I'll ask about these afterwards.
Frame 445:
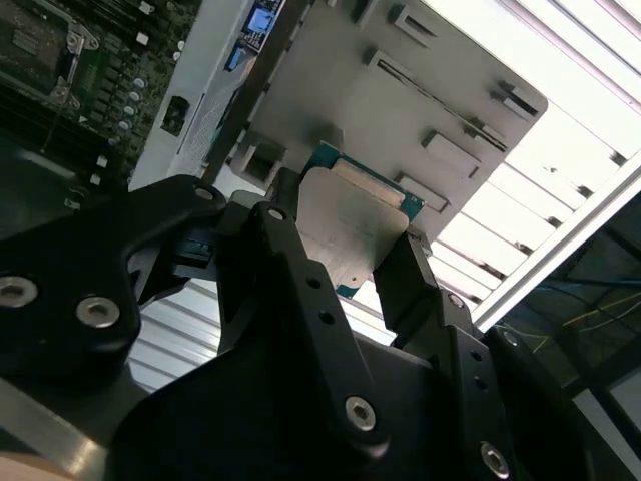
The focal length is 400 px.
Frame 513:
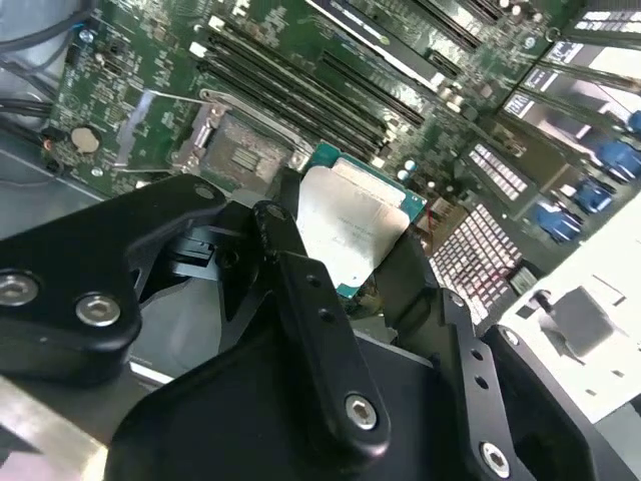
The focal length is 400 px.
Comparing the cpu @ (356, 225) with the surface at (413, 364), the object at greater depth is the cpu @ (356, 225).
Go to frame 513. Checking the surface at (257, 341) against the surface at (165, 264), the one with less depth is the surface at (257, 341).
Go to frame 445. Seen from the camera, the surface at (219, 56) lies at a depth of 18.2 centimeters.
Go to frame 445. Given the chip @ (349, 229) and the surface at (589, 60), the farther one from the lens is the surface at (589, 60).
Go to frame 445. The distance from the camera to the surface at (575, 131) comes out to 36.2 centimeters.
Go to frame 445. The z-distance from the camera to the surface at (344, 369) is 6.8 centimeters.
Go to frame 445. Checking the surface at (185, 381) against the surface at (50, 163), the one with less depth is the surface at (185, 381).
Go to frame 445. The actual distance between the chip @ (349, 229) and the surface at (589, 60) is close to 32.4 centimeters.
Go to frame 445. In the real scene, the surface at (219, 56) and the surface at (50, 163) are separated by 27.7 centimeters, point to point.
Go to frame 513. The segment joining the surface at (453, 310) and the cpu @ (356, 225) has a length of 4.8 centimeters.
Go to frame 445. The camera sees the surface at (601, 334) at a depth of 152.6 centimeters.
